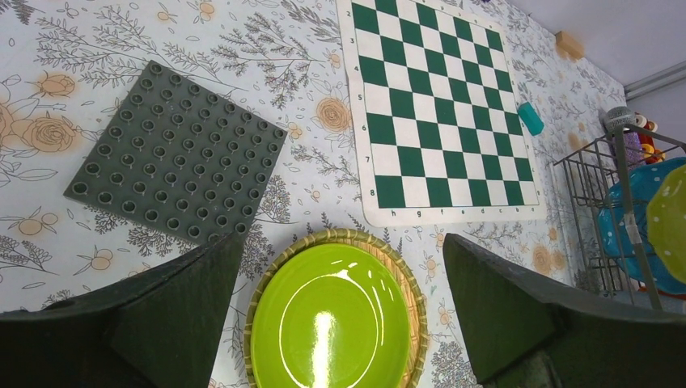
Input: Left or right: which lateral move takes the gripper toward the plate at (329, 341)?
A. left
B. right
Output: A
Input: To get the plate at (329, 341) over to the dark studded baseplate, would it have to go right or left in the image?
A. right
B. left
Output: B
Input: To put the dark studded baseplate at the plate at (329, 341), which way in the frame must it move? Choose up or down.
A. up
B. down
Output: B
